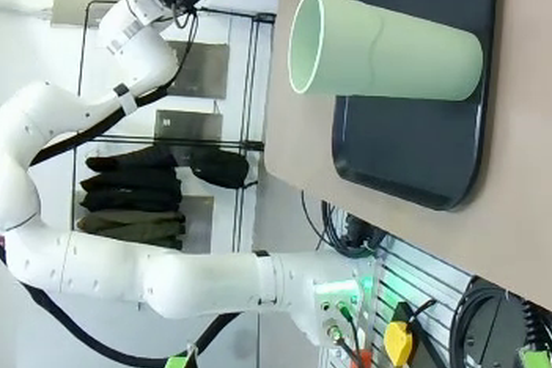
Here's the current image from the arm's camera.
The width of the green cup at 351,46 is 2.9 inches.
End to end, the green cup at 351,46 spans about 6.8 inches.
